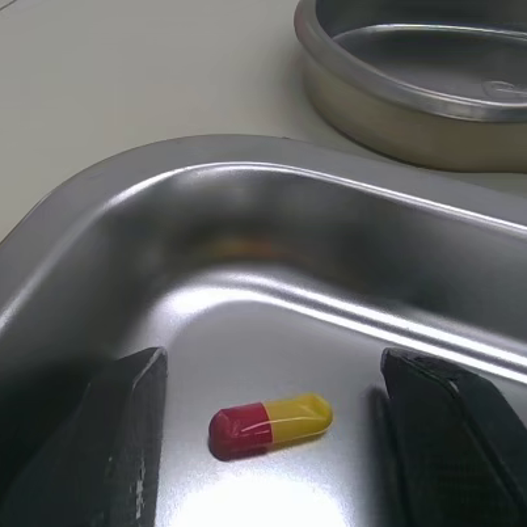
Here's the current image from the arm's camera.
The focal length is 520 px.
Q: Tell me the distance from the viewpoint to the red-yellow capsule. Round it. Reply in plain English.
A: The red-yellow capsule sits about 4 inches away.
Q: The length of the red-yellow capsule is what? Round it. Reply in plain English.
A: I make the red-yellow capsule about 1 inch.
